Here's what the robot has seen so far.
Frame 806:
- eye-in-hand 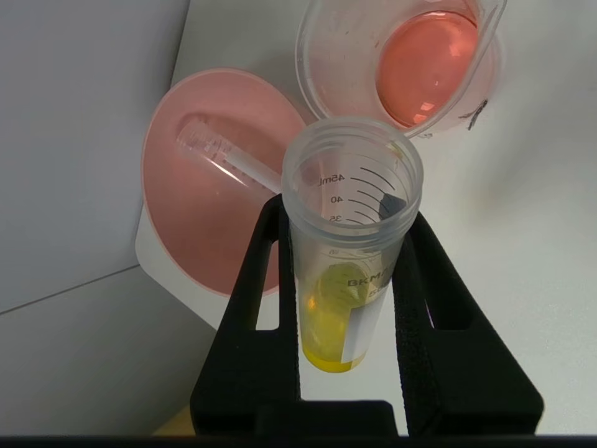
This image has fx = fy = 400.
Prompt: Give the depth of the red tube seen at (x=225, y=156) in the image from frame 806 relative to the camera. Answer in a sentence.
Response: The range from the camera to the red tube seen at (x=225, y=156) in the image from frame 806 is 11.3 inches.

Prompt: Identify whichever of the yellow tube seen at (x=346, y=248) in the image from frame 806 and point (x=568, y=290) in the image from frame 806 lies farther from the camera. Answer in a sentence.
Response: Comparing how far the yellow tube seen at (x=346, y=248) in the image from frame 806 and point (x=568, y=290) in the image from frame 806 are from the camera, the farther is point (x=568, y=290) in the image from frame 806.

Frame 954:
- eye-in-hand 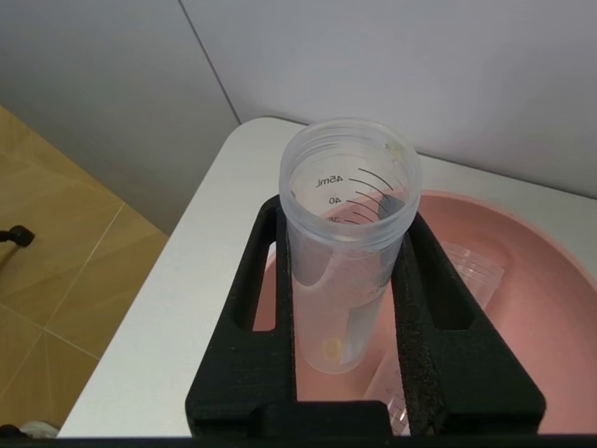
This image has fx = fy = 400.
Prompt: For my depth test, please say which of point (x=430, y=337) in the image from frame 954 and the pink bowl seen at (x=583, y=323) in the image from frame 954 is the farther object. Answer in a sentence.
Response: Measured from the camera, the farther of point (x=430, y=337) in the image from frame 954 and the pink bowl seen at (x=583, y=323) in the image from frame 954 is the pink bowl seen at (x=583, y=323) in the image from frame 954.

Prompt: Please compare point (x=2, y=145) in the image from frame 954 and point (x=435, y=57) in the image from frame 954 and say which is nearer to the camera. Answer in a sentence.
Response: Depth-wise, of point (x=2, y=145) in the image from frame 954 and point (x=435, y=57) in the image from frame 954, the nearer is point (x=435, y=57) in the image from frame 954.

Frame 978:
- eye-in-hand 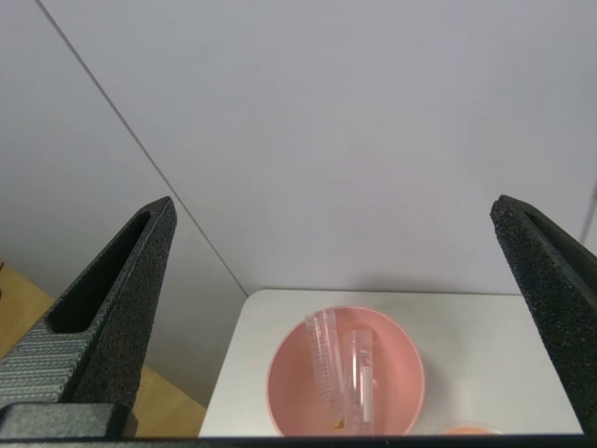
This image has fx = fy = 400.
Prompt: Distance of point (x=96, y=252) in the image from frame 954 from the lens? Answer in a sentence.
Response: The depth of point (x=96, y=252) in the image from frame 954 is 47.7 inches.

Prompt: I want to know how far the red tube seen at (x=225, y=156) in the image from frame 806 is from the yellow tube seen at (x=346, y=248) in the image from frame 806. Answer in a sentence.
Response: distance from the red tube seen at (x=225, y=156) in the image from frame 806 to the yellow tube seen at (x=346, y=248) in the image from frame 806 is roughly 8.2 inches

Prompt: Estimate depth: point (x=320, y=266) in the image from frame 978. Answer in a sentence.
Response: The range from the camera to point (x=320, y=266) in the image from frame 978 is 19.4 inches.

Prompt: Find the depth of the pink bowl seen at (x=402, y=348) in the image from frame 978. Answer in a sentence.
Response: Measured from the camera, the pink bowl seen at (x=402, y=348) in the image from frame 978 is 15.5 inches away.

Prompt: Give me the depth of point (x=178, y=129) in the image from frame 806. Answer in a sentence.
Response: Along the camera's viewing axis, point (x=178, y=129) in the image from frame 806 is 11.6 inches out.

